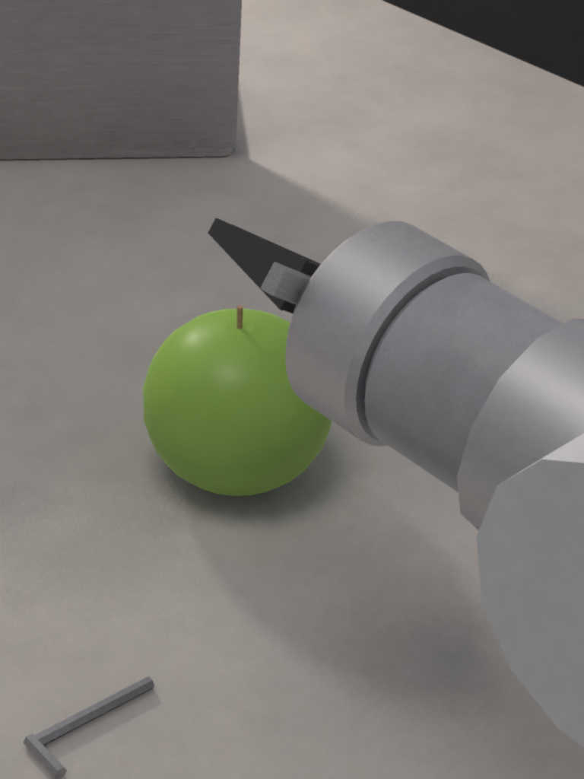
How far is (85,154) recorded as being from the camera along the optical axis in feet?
3.384

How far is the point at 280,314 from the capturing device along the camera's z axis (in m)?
0.901

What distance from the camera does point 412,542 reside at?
0.754 metres

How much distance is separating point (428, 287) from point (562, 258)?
16.64 inches

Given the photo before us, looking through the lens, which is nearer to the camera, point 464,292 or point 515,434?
point 515,434

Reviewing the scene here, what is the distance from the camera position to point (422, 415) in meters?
0.534

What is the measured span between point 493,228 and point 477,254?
0.031 m

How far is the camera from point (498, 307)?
1.765 feet

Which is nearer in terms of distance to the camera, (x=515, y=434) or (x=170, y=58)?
(x=515, y=434)

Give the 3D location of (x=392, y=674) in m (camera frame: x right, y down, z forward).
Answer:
(0.039, 0.111, 0.687)

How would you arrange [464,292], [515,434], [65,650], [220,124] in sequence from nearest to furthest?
[515,434] < [464,292] < [65,650] < [220,124]

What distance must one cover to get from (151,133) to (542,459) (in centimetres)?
59.9

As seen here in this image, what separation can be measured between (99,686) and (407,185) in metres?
0.438

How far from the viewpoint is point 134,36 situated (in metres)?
0.966

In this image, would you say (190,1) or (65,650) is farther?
(190,1)

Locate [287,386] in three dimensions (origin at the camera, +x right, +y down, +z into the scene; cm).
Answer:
(-0.2, -0.1, 73.5)

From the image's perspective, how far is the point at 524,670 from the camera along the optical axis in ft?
1.658

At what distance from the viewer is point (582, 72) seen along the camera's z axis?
1.251 metres

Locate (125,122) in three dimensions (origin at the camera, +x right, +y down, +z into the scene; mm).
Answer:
(-95, -153, 1014)

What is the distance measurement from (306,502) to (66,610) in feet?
0.400

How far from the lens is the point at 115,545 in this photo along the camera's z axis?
0.746m

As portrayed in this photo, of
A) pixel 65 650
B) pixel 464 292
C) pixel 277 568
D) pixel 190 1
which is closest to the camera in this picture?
pixel 464 292

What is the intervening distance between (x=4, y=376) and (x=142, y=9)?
23.2 centimetres
